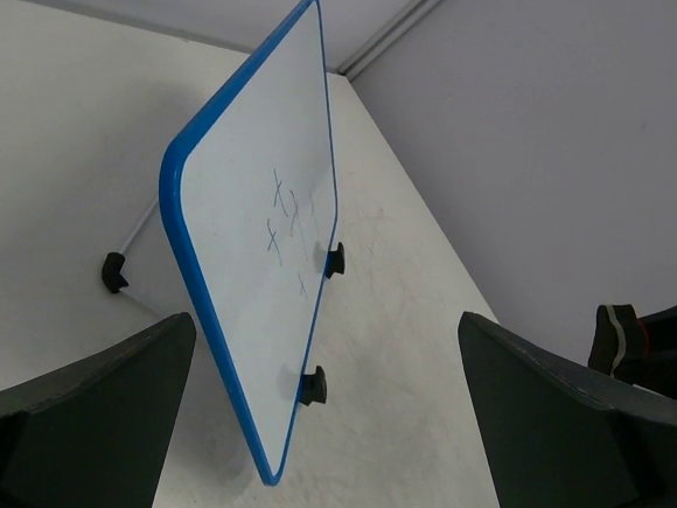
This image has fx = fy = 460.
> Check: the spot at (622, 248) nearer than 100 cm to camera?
Yes
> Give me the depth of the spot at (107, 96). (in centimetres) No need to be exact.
Around 36 cm
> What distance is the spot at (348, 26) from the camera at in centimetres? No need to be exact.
Around 73 cm
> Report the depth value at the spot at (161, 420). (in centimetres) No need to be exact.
Around 12 cm
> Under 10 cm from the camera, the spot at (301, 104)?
No
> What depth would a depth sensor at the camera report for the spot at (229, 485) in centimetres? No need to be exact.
Around 27 cm
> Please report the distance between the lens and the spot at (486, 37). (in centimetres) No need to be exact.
Around 77 cm
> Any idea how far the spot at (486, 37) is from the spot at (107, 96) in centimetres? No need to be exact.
Around 64 cm
